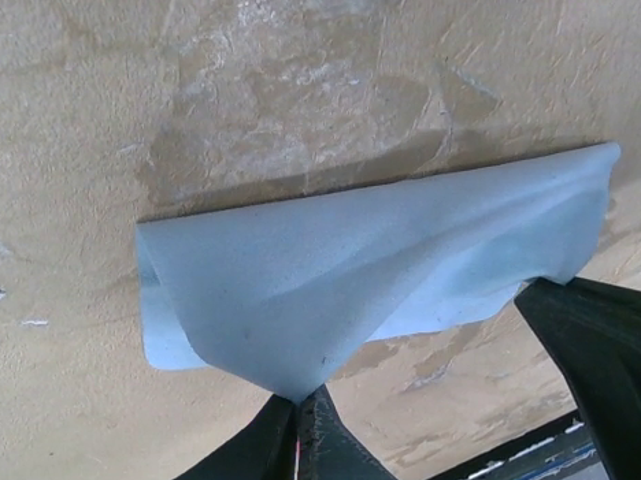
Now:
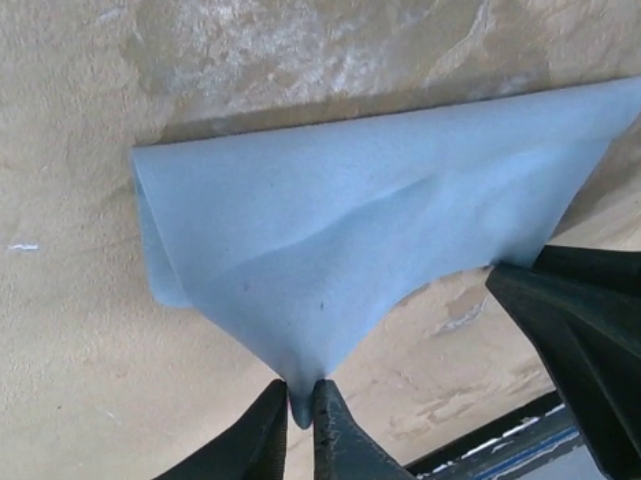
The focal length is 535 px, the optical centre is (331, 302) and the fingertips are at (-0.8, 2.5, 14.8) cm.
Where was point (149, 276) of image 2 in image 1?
[145, 345]
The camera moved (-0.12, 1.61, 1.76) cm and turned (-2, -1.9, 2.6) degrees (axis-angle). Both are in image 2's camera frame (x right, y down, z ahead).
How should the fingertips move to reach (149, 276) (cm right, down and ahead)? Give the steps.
Match in image 1: (145, 345)
Lens distortion: small
With the camera's turn undone = (145, 345) rotated by (2, 1.9, -2.6) degrees = (167, 334)
Parallax in y = 334 - 276 = 58 px
Pixels from centre = 334 - 302 = 32 px
Depth = (focal length × move down - pixels from centre × move ahead) / parallax = (535 × 1.61 - 32 × 1.76) / 58 = (861.35 - 56.32) / 58 = 805.03 / 58 = 13.9 cm
Right of the camera = (x - centre x) × depth / focal length = (149 - 331) × 13.9 / 535 = -4.7 cm
Down from the camera = (y - centre y) × depth / focal length = (276 - 302) × 13.9 / 535 = -0.7 cm
From the fingertips = (right, down, depth) - fingertips = (-4.7, -0.7, 13.9) - (-0.8, 2.5, 14.8) = (-3.9, -3.2, -0.9) cm
Is that point where the fingertips would close? no
